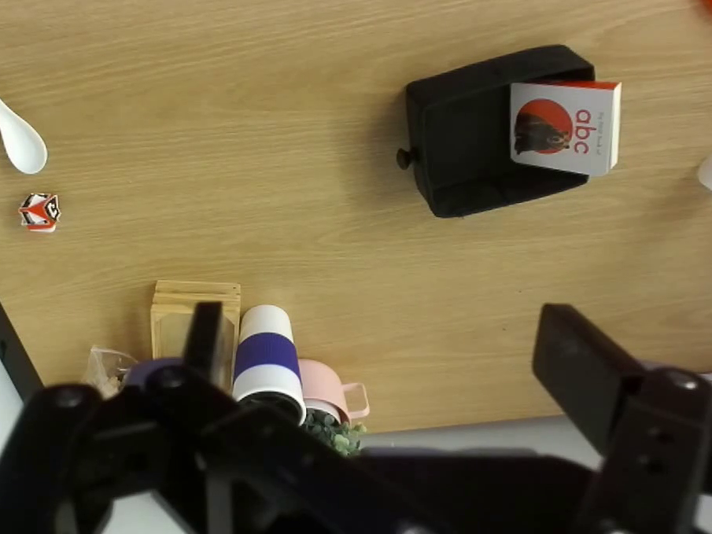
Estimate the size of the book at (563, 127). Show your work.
True size ≈ 10.7 cm
Opposite edges: (511, 126), (619, 129)
Apparent size = √((619 − 511)² + (129 − 126)²) = 108 px
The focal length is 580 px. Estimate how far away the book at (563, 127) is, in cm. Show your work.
Distance = focal length × true size ÷ apparent size = 580 × 10.7 ÷ 108 = 57.5 cm
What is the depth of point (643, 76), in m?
0.623
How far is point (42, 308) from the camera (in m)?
0.804
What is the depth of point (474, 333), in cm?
84.4
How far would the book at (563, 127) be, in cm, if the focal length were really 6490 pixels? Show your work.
Distance = focal length × true size ÷ apparent size = 6490 × 10.7 ÷ 108 = 643.0 cm
